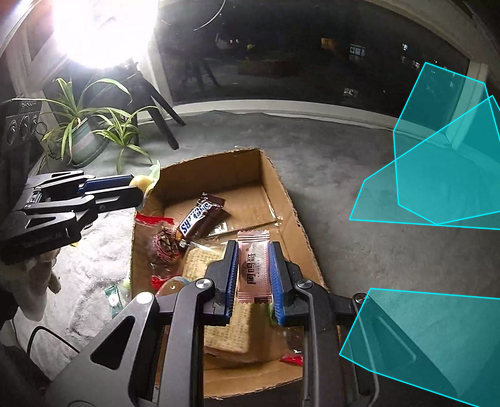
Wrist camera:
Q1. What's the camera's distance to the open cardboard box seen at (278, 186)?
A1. 21.2 cm

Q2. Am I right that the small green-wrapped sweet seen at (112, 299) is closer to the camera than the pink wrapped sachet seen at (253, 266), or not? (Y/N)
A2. N

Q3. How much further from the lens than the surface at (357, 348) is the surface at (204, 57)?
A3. 30.8 cm

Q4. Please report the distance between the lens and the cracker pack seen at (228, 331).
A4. 14.0 cm

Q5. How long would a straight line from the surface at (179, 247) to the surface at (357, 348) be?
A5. 20.9 cm

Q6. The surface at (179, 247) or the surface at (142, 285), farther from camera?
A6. The surface at (179, 247)

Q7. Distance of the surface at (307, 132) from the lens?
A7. 36.9 cm

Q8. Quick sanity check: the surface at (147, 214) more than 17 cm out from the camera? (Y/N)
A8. Y

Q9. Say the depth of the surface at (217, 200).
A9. 24.7 cm

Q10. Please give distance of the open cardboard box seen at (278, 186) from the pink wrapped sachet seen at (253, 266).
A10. 11.3 cm

